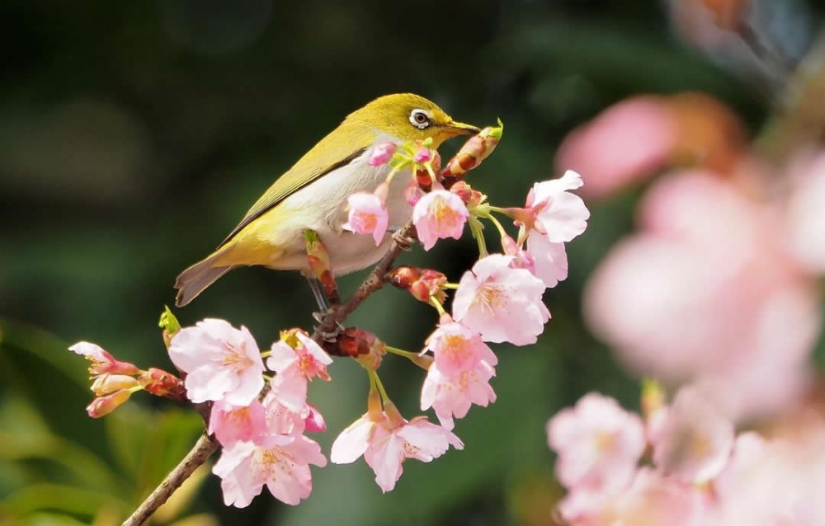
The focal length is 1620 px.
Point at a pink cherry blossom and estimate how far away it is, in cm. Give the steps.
Position in the image: (391, 443)
Edges: (332, 450), (460, 440)
Size in pixels = √((460 - 332)² + (450 - 440)²) = 128 px
Actual size ≈ 3.1 cm
Distance = focal length × actual size / size in pixels = 1620 × 3.1 / 128 = 39.2 cm
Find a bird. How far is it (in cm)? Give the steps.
Position in the image: (326, 197)
Edges: (180, 306), (440, 108)
Size in pixels = √((440 - 180)² + (306 - 108)²) = 327 px
Actual size ≈ 10.1 cm
Distance = focal length × actual size / size in pixels = 1620 × 10.1 / 327 = 50.0 cm
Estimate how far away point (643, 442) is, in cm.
45.1
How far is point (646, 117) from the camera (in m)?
0.324
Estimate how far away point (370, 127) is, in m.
0.533
